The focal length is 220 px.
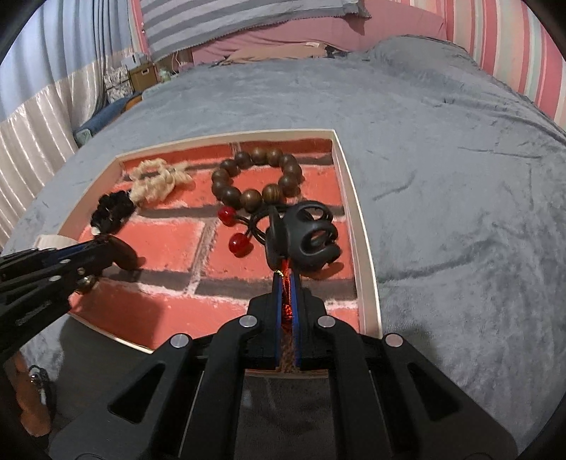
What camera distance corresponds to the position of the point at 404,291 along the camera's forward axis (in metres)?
0.13

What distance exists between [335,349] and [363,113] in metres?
0.40

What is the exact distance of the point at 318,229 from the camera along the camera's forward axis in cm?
13.4

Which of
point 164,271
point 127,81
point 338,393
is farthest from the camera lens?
point 127,81

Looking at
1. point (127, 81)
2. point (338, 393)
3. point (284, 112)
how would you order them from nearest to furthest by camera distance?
point (338, 393)
point (284, 112)
point (127, 81)

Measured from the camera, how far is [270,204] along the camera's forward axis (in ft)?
0.63

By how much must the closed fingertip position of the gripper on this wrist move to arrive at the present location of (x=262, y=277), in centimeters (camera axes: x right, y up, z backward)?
(-1.6, -0.1, -2.4)

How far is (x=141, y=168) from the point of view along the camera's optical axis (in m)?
0.22

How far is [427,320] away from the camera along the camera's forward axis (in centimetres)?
11.4

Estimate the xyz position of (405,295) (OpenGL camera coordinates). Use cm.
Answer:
(8.5, -4.9, -13.1)

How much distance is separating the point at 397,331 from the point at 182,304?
149 mm

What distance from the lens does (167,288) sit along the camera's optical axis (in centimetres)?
14.9

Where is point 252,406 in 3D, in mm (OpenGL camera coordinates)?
(-18, -105, -93)

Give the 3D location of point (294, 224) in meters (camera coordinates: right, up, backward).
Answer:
(0.007, 0.001, -0.137)

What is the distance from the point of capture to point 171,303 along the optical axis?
5.53 inches

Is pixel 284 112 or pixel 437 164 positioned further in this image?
pixel 284 112

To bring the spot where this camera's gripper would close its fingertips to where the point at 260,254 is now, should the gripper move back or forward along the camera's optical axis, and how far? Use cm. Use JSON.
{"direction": "forward", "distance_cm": 3.7}

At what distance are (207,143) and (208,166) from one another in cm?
3.1

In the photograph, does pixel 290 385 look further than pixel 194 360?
Yes

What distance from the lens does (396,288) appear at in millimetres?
136

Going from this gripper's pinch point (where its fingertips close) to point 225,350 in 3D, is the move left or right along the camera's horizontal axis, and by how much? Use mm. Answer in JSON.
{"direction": "left", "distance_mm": 20}

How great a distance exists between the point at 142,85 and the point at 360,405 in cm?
228.7

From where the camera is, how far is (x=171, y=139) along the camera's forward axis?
0.34 meters

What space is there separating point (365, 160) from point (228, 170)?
161 mm

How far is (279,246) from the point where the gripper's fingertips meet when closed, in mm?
24

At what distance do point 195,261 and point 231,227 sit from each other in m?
0.04

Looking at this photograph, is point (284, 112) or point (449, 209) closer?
point (449, 209)
